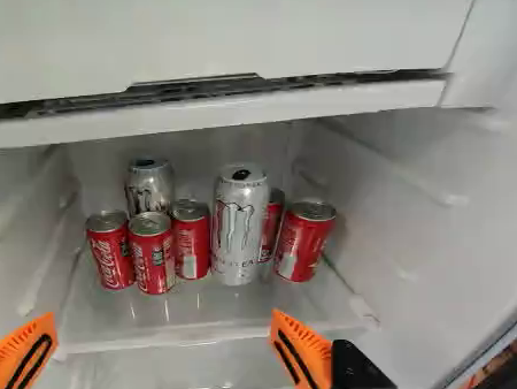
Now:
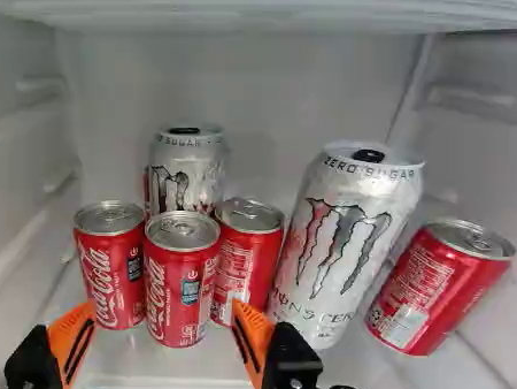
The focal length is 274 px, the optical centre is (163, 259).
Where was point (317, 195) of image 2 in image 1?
[218, 197]
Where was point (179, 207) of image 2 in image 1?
[147, 209]
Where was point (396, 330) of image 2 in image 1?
[284, 268]
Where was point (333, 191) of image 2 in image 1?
[224, 195]
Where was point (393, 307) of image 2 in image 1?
[280, 255]
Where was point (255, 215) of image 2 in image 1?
[192, 210]
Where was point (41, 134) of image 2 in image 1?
[55, 170]
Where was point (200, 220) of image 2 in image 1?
[159, 216]
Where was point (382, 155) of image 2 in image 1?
[248, 174]
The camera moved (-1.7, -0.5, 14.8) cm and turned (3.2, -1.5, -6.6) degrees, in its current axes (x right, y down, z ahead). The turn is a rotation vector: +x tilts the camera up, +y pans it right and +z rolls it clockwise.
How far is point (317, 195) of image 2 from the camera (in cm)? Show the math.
In image 1: (218, 197)
Lens distortion: small
Corrected for the turn = (218, 197) rotated by (-3.2, 1.5, 6.6) degrees = (231, 220)
Disparity in x = 231 − 317 = -86 px
Pixels from centre = 231 − 163 = 68 px
Depth = (focal length × move right − pixels from centre × move ahead) / disparity = (274 × (-1.7) − 68 × 14.8) / (-86) = (-465.8 − 1006.4) / (-86) = -1472.2 / (-86) = 17.1 cm
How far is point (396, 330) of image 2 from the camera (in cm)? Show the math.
In image 1: (284, 268)
Lens distortion: small
Corrected for the turn = (284, 268) rotated by (-3.2, 1.5, 6.6) degrees = (291, 298)
Disparity in x = 291 − 396 = -105 px
Pixels from centre = 291 − 163 = 128 px
Depth = (focal length × move right − pixels from centre × move ahead) / disparity = (274 × (-1.7) − 128 × 14.8) / (-105) = (-465.8 − 1894.4) / (-105) = -2360.2 / (-105) = 22.5 cm
